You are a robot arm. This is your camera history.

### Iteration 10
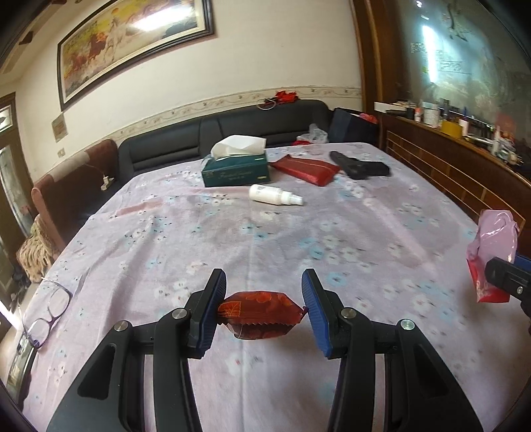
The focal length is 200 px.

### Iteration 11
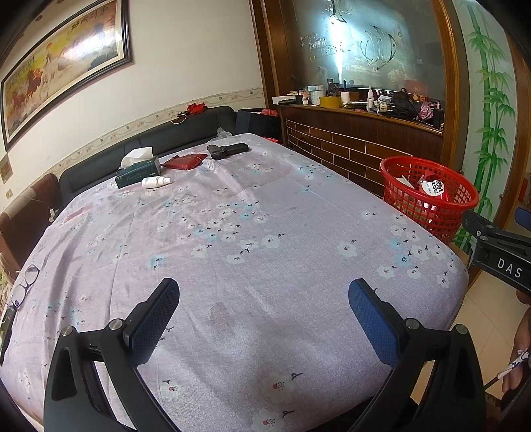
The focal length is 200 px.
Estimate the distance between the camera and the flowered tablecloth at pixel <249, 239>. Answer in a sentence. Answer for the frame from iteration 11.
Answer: From where the picture was taken, the flowered tablecloth at pixel <249, 239> is about 264 millimetres away.
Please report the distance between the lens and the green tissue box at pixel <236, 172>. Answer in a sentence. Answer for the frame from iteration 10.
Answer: From the lens, the green tissue box at pixel <236, 172> is about 413 millimetres away.
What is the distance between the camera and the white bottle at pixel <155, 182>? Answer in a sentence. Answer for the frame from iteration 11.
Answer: The white bottle at pixel <155, 182> lies at roughly 464 millimetres from the camera.
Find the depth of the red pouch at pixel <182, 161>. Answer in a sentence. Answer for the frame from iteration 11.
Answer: The camera depth at the red pouch at pixel <182, 161> is 573 millimetres.
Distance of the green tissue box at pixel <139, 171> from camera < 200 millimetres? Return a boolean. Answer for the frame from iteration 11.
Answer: False
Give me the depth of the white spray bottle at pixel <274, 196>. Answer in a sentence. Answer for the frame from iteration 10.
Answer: The camera's distance to the white spray bottle at pixel <274, 196> comes out to 346 millimetres.
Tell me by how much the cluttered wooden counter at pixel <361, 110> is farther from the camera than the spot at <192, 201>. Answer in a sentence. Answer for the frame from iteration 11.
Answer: The range offset of the cluttered wooden counter at pixel <361, 110> beyond the spot at <192, 201> is 291 millimetres.
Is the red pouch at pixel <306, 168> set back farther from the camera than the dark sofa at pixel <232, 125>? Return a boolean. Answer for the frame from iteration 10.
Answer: False
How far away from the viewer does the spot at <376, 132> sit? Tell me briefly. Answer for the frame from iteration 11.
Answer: The depth of the spot at <376, 132> is 616 millimetres.
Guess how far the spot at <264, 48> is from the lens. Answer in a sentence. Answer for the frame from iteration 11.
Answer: Looking through the camera, the spot at <264, 48> is about 1199 millimetres away.
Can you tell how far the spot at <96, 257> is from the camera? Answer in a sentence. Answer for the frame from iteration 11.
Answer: The camera sees the spot at <96, 257> at a depth of 265 millimetres.
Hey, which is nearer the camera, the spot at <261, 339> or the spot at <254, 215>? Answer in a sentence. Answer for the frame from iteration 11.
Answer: Between the spot at <261, 339> and the spot at <254, 215>, the lens is nearest to the spot at <261, 339>.
